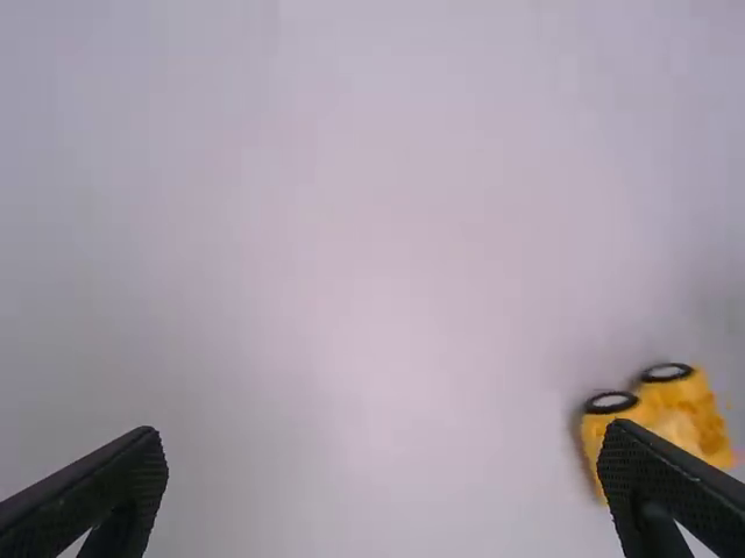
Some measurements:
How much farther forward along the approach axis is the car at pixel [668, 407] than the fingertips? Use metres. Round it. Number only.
0.13
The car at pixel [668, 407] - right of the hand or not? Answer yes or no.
Yes
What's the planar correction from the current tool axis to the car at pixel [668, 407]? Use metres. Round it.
right: 0.16, then down: 0.10
